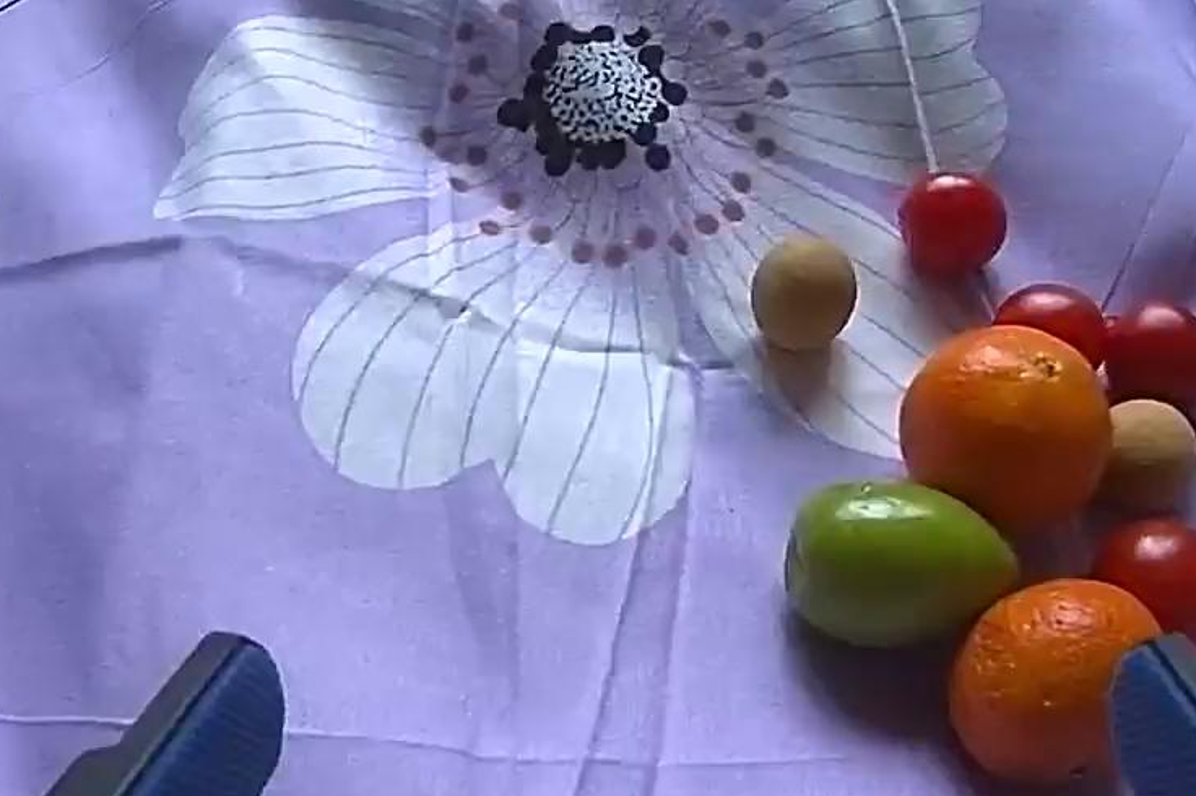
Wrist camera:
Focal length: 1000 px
Which of the small tan fruit at (808, 285) and the orange at (1034, 665) is at the greater distance from the camera? Tell me briefly. -> the small tan fruit
Can I get the width of the small tan fruit at (808, 285)? Tell me briefly. -> 25 mm
How distant is the orange at (1034, 665) from the small tan fruit at (808, 285)? Tell me briefly. -> Best guess: 105 mm.
